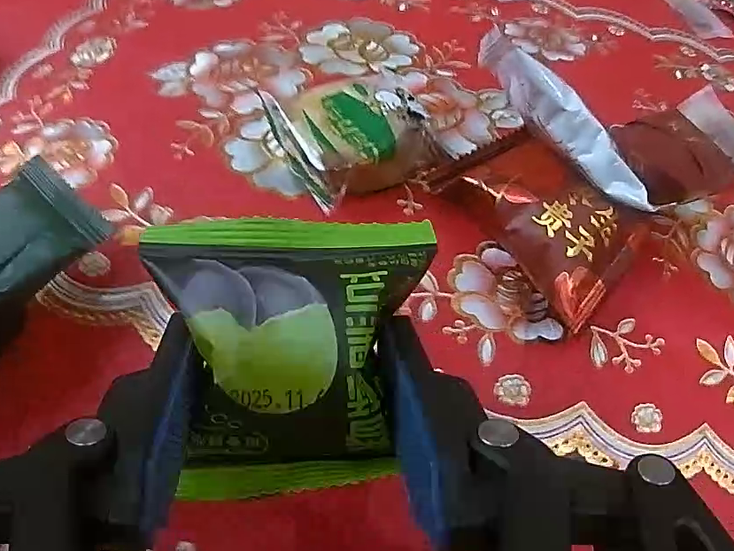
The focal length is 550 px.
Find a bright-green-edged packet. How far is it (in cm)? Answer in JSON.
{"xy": [282, 305], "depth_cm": 10.0}
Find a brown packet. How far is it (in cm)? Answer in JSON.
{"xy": [572, 241], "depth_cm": 15.5}
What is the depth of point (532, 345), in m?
0.161
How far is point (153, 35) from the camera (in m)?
0.289
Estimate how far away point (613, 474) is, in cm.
6.7
